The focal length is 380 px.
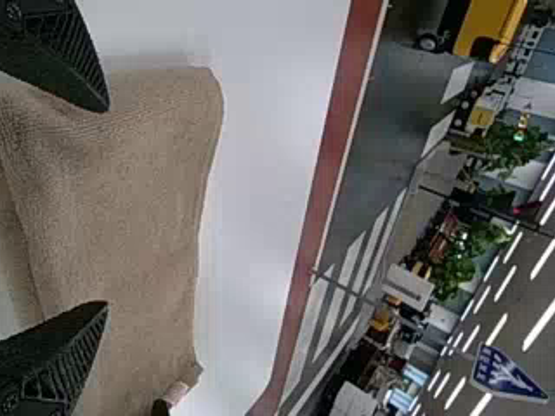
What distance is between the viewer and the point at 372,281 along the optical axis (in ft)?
24.382

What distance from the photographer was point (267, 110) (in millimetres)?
444

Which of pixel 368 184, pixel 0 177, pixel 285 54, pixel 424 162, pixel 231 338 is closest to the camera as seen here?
pixel 0 177

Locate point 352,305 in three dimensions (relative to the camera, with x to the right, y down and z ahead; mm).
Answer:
(1312, 1722, 6675)

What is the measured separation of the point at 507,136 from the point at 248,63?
377.77 inches

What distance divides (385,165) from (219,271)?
4584 mm

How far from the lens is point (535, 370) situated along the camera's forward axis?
5.663 m

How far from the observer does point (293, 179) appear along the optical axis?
573mm

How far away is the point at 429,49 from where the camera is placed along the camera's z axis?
12.127 ft

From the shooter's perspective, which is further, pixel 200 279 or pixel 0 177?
pixel 200 279

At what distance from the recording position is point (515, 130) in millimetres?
8387

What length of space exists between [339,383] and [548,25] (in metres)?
12.630

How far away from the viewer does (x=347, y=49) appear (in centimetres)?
251.6

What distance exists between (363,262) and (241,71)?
5.839 metres

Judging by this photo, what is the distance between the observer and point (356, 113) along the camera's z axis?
3.154 m

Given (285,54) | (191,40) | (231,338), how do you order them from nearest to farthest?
(191,40) → (285,54) → (231,338)

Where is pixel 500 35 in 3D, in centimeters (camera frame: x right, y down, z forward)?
(191.9, -149.2, 331.9)

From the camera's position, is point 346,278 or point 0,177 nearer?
point 0,177

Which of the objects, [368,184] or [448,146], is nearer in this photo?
[368,184]

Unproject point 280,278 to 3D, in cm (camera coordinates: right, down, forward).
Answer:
(0.4, 12.9, 69.2)

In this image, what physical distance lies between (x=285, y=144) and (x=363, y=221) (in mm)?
4622

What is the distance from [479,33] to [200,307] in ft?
12.570

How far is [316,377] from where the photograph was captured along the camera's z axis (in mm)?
6587
